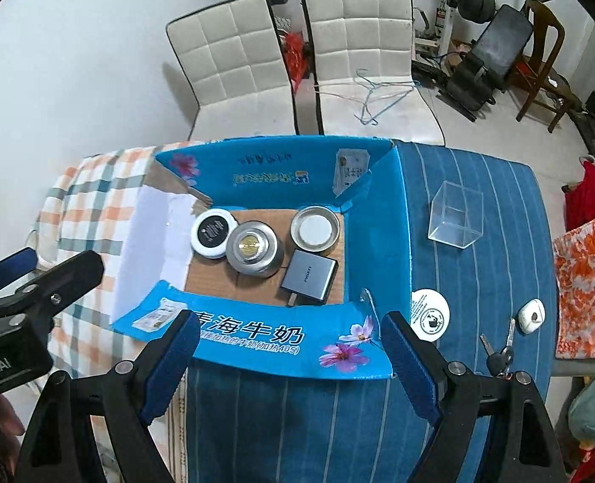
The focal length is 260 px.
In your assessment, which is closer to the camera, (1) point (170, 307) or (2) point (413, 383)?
(2) point (413, 383)

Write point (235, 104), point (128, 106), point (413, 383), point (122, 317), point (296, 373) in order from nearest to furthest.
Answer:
point (413, 383), point (296, 373), point (122, 317), point (128, 106), point (235, 104)

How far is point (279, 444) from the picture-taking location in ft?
0.921

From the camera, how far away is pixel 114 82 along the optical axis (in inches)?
24.61

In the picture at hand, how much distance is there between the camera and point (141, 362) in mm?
72

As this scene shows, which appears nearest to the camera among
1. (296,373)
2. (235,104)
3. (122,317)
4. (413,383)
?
(413,383)

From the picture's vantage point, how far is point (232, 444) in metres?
0.287

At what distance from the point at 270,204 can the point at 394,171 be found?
7.50 inches

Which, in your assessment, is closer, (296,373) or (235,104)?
(296,373)

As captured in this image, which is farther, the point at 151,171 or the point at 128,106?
the point at 128,106

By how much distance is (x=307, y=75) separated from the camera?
4.850ft

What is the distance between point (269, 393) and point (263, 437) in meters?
0.073

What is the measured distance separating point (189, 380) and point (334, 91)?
992mm

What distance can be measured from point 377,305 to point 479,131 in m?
1.591

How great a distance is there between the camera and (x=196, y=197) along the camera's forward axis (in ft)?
1.272

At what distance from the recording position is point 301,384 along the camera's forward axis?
0.308 meters

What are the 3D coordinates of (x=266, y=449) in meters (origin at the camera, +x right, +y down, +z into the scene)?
(-0.041, 0.293, 0.280)

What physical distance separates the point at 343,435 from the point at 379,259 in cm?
24.1

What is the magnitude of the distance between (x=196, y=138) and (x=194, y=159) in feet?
2.270

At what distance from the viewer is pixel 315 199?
36.6 cm

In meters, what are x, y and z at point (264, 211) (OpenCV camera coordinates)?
(-0.050, -0.045, 0.393)

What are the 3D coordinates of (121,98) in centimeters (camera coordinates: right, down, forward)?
(-64.1, -52.7, 68.8)

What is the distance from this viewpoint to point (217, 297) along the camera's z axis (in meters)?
0.351
